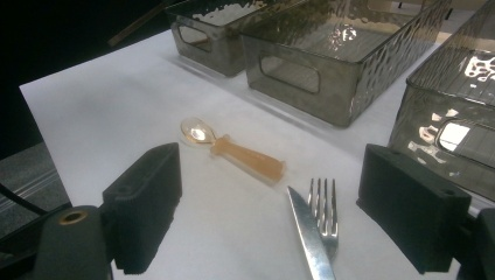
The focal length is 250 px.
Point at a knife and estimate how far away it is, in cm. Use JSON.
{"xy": [319, 261], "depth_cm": 17.4}
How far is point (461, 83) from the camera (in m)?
0.302
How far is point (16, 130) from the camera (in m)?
1.186
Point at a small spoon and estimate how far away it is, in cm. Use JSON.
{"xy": [260, 165], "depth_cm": 23.8}
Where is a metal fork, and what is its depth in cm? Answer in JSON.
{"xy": [319, 207], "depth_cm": 20.7}
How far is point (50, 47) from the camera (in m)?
1.017
